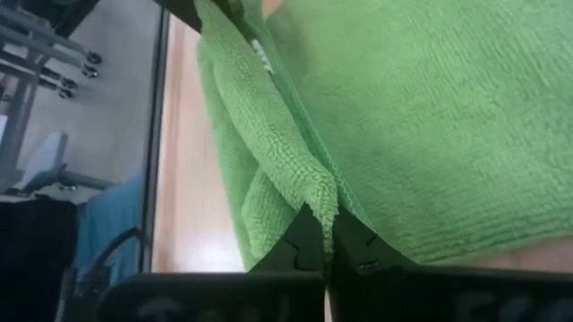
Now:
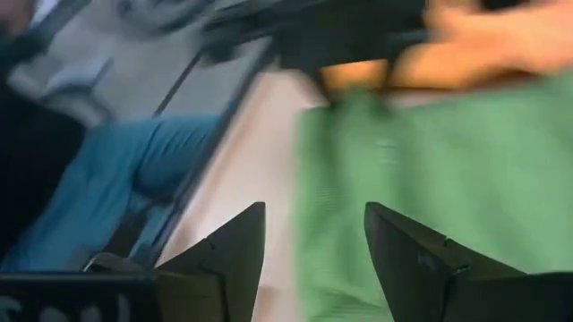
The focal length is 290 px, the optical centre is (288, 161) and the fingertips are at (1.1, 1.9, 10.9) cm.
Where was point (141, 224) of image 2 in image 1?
[104, 280]
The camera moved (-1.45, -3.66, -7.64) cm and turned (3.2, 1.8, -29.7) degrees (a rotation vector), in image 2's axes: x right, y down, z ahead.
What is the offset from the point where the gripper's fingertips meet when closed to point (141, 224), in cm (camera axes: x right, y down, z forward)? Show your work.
Same point in image 1: (104, 280)
Lens distortion: small
With the camera's turn undone = (104, 280) rotated by (-3.2, -1.8, 29.7) degrees = (48, 187)
Parallax in x = 48 − 141 = -93 px
Pixels from centre = 48 − 288 = -240 px
Depth = (focal length × move right − pixels from centre × move ahead) ÷ parallax = (290 × (-1.45) − (-240) × (-7.64)) ÷ (-93) = (-420.5 − 1833.6) ÷ (-93) = -2254.1 ÷ (-93) = 24.2 cm
Right of the camera = (x − centre x) × depth ÷ focal length = (141 − 288) × 24.2 ÷ 290 = -12.3 cm
Down from the camera = (y − centre y) × depth ÷ focal length = (224 − 161) × 24.2 ÷ 290 = 5.3 cm
From the fingertips = (right, down, depth) − fingertips = (-12.3, 5.3, 24.2) − (1.1, 1.9, 10.9) = (-13.4, 3.4, 13.3) cm
Would the fingertips close on that exact spot? no
